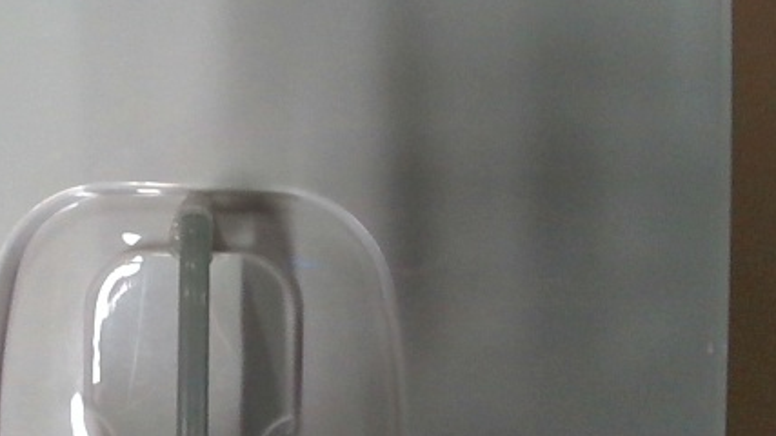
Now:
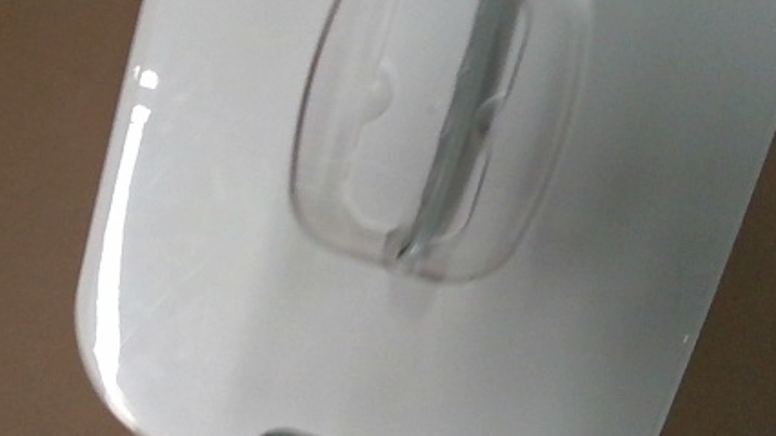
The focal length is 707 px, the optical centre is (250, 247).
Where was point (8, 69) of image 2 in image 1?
out of view
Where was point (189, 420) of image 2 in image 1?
out of view
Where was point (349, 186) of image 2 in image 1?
out of view
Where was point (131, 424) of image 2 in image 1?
out of view
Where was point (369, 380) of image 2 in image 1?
out of view
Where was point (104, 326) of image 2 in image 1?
out of view
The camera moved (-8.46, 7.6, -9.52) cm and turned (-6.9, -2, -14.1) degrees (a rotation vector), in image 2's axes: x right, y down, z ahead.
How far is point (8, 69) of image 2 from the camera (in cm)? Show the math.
Same point in image 1: out of view, so can't triangulate
Estimated depth ~ 44.0 cm
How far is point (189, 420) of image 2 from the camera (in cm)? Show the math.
Same point in image 1: out of view, so can't triangulate
Estimated depth ~ 29.1 cm
